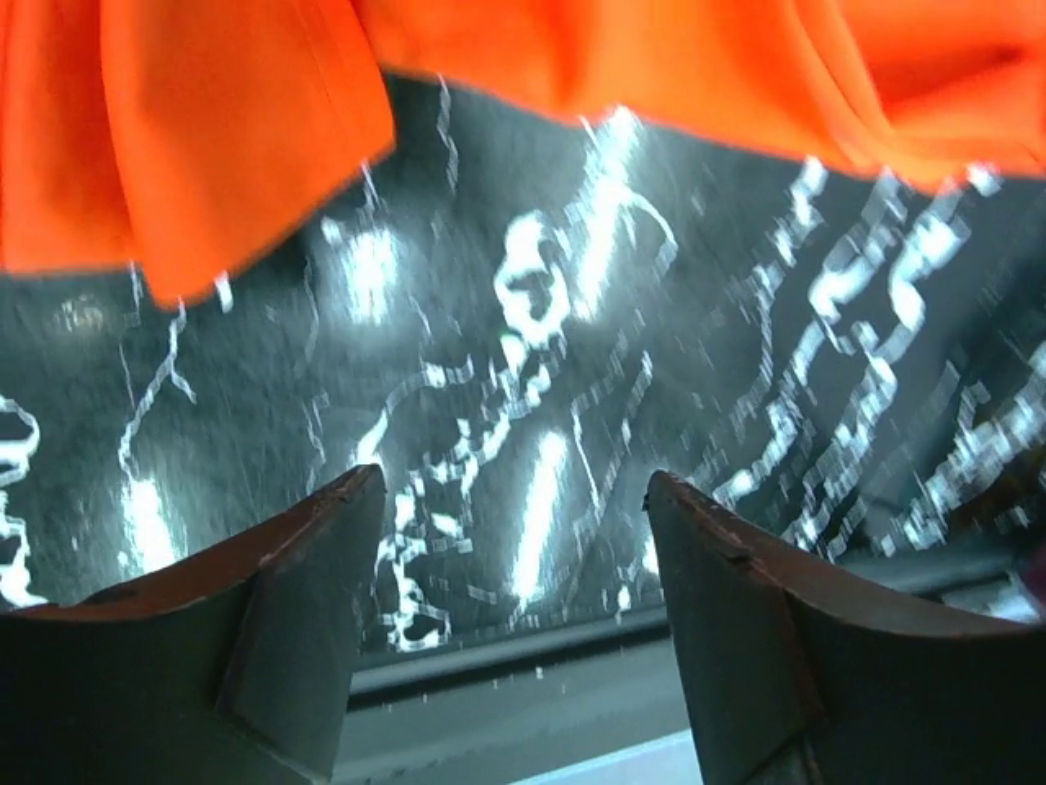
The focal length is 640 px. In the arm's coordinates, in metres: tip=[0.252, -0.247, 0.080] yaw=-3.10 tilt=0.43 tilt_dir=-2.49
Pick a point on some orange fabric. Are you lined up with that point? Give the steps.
Orange fabric: at (175, 131)
Going straight down, the gripper lands at: (441, 337)
Gap right in the picture ~ -0.054 m
Gap up in the picture ~ 0.075 m
Picture right, in the arm's axes = (cos(yaw), sin(yaw)) = (cos(-3.10), sin(-3.10)) = (-0.999, -0.042)
Picture up, in the arm's axes = (-sin(yaw), cos(yaw)) = (0.042, -0.999)
Move = gap right * picture right + gap up * picture up = -0.054 * (-0.999, -0.042) + 0.075 * (0.042, -0.999) = (0.057, -0.073) m
Goal = tip + move = (0.252, -0.247) + (0.057, -0.073) = (0.309, -0.320) m
Length of the move = sqrt(0.057**2 + (-0.073)**2) = 0.093 m
Lined up (within 0.02 m)? 0.093 >= 0.02, so no
